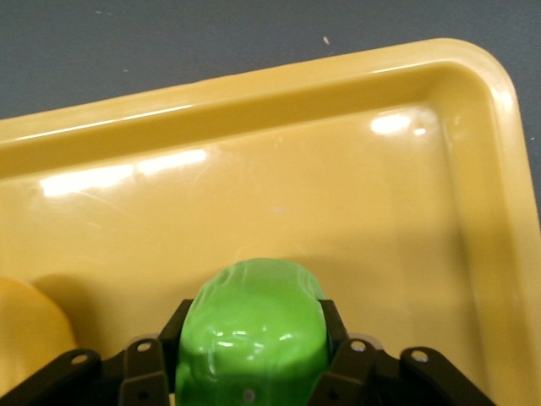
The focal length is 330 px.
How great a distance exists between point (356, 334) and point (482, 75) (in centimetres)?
15.2

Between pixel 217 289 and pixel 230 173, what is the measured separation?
0.269 feet

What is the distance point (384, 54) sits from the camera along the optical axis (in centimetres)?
16.4

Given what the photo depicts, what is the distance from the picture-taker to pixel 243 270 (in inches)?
5.25

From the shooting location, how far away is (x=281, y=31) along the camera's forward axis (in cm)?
18.9

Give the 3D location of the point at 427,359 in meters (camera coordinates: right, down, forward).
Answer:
(0.048, 0.049, 0.101)

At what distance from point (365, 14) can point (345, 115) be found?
0.060m

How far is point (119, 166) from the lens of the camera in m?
0.189

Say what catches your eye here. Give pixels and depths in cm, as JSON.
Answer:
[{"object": "apple", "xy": [254, 331], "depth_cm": 10.7}]

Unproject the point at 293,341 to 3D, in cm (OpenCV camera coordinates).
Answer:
(0.7, 4.5, 10.8)

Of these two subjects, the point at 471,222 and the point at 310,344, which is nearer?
the point at 310,344

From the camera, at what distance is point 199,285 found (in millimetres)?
190

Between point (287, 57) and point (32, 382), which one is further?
point (287, 57)

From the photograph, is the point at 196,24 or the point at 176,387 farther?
the point at 196,24

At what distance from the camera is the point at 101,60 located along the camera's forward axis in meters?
0.190

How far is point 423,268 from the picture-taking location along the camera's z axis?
0.618 ft

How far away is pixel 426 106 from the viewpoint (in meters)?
0.186
